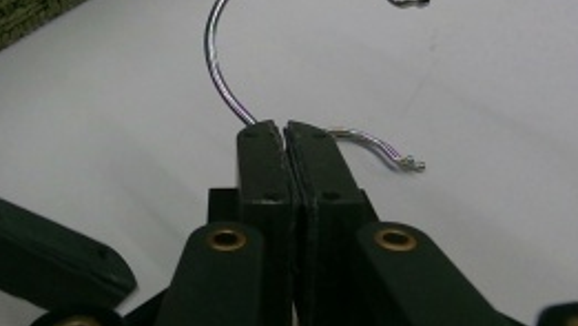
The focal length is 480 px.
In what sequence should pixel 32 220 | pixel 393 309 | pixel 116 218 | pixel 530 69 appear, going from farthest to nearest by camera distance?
1. pixel 530 69
2. pixel 116 218
3. pixel 32 220
4. pixel 393 309

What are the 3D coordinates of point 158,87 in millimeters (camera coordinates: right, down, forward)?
(-63, -36, 226)

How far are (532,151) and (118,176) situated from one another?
17.0cm

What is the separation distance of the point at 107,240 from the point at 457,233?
13.0 cm

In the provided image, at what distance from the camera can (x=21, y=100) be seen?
22.1 cm

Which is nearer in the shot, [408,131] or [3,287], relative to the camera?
[3,287]

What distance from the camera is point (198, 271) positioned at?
0.063 metres

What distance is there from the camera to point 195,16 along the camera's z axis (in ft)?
0.841

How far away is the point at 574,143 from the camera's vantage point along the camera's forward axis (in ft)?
0.679

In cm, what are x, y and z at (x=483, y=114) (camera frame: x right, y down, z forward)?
(8.3, -2.1, 21.6)

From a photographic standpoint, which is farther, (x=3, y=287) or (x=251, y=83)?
(x=251, y=83)

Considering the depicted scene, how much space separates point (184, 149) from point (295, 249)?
0.436 ft

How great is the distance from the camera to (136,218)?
0.612ft

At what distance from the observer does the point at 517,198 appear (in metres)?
0.192

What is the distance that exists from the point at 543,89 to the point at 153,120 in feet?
0.573

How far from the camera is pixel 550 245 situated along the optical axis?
0.182 meters

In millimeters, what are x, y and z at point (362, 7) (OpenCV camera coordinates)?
(39, -83, 259)

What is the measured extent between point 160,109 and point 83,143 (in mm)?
38

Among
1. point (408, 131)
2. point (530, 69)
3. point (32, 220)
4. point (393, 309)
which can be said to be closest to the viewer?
point (393, 309)

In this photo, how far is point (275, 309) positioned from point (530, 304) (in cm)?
12.2

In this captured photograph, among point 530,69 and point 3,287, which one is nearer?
point 3,287

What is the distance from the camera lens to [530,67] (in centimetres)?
23.2

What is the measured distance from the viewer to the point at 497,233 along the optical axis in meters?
0.184
